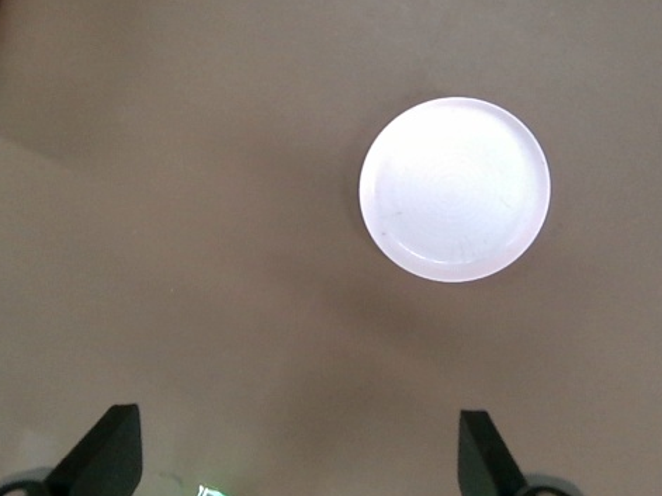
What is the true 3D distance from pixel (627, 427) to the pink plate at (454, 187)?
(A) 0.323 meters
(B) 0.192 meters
(A)
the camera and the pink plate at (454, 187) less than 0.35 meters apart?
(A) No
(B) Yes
(A)
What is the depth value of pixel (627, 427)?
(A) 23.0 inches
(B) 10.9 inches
(A)
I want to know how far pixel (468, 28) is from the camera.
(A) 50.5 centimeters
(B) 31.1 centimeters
(A)
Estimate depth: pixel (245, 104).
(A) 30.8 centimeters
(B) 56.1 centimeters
(B)
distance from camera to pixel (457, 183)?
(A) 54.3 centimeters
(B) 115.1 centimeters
(A)
